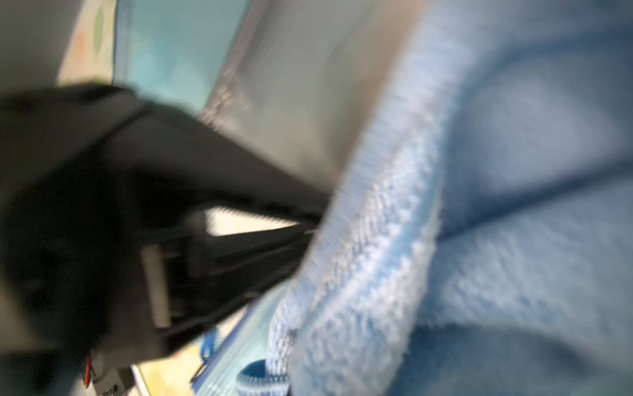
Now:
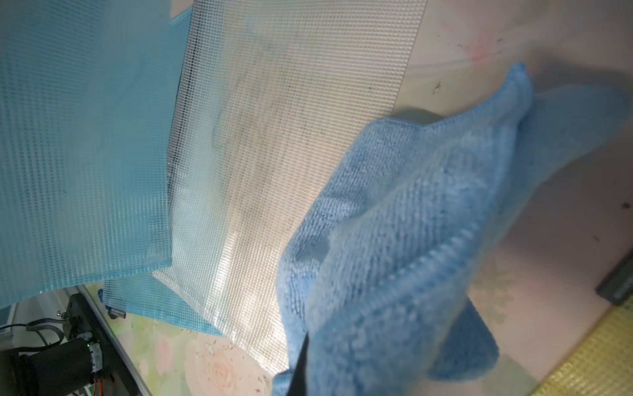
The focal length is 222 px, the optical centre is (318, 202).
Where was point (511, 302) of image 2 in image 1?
out of view
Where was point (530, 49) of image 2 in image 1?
out of view
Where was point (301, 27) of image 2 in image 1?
out of view
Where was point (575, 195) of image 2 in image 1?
out of view
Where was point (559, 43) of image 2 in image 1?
out of view
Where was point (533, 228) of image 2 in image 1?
out of view
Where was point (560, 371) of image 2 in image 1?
out of view
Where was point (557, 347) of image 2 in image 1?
out of view
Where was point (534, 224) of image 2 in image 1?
out of view
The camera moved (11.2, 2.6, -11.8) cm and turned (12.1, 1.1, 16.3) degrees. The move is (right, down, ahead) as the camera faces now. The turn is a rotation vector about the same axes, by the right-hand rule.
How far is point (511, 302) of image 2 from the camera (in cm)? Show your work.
Same point in image 1: out of view, so can't triangulate
Depth by eye ≈ 13.5 cm
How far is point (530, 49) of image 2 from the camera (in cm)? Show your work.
Same point in image 1: out of view, so can't triangulate
Depth by eye ≈ 13.3 cm
